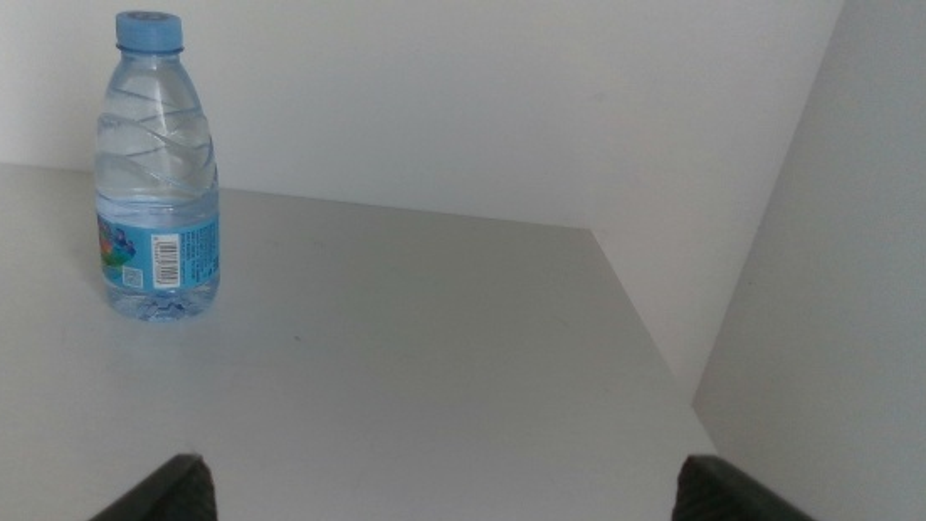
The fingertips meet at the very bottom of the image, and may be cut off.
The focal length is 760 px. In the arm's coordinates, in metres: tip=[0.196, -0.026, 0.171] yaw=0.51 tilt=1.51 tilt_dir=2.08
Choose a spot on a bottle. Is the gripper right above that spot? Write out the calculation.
Bottle: at (157, 170)
Going straight down, the gripper lands: below the image
Gap right in the image ~ -0.139 m
Gap up in the image ~ 0.302 m
Image right, in the arm's axes = (cos(yaw), sin(yaw)) = (cos(0.51), sin(0.51)) = (0.873, 0.488)
Image up, in the arm's axes = (-sin(yaw), cos(yaw)) = (-0.488, 0.873)
Move = gap right * image right + gap up * image up = -0.139 * (0.873, 0.488) + 0.302 * (-0.488, 0.873) = (-0.269, 0.196) m
New position = tip + move = (0.196, -0.026) + (-0.269, 0.196) = (-0.073, 0.170) m
Distance to move = sqrt((-0.269)**2 + 0.196**2) = 0.333 m
Lined up (within 0.02 m)? 0.333 >= 0.02, so no
